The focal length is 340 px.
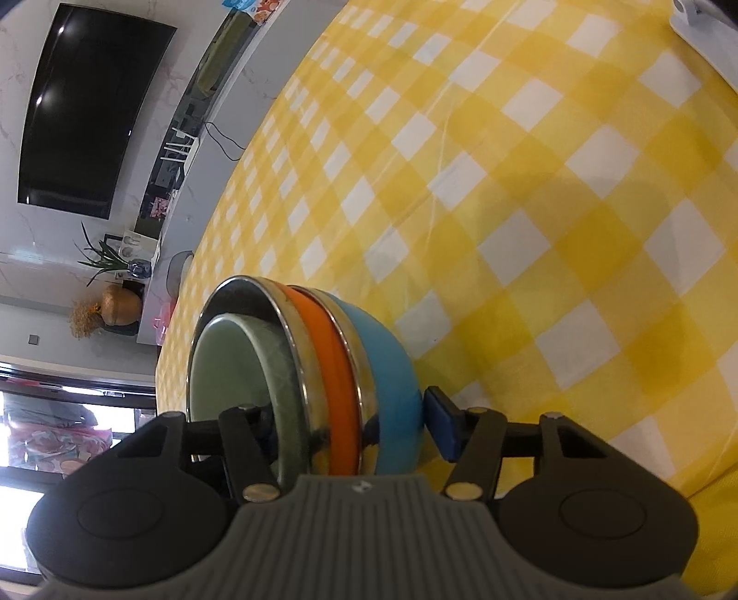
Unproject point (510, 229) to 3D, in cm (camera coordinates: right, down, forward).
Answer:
(6.9, -3.9, 15.0)

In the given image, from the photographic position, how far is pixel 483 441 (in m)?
0.077

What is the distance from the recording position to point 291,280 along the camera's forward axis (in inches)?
11.52

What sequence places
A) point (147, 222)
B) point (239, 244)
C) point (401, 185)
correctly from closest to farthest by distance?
point (401, 185) < point (239, 244) < point (147, 222)

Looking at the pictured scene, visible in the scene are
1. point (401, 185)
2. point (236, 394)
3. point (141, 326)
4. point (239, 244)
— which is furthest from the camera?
point (141, 326)

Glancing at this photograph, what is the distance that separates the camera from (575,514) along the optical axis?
4.5 centimetres

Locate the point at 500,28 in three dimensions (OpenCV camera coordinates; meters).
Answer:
(0.089, -0.185, 0.157)

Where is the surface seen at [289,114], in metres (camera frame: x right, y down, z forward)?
(-0.092, -0.241, 0.368)

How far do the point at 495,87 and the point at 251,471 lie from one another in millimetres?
214

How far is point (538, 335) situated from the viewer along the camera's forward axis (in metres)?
0.134

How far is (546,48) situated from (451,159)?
0.095m

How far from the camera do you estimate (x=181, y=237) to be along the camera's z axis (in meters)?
1.755

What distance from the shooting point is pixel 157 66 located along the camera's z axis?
42.32 inches

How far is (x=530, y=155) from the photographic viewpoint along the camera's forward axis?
14.4 cm

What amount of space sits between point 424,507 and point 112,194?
84.46 inches

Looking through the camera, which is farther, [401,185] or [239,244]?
[239,244]

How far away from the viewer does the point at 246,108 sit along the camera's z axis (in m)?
1.323

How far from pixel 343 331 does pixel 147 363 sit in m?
2.964

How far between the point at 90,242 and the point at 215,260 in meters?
2.005

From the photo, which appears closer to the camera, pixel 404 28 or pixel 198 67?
pixel 404 28

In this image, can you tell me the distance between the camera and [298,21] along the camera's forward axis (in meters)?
1.054

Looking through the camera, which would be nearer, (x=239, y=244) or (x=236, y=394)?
(x=236, y=394)

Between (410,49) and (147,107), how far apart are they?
176.1 cm
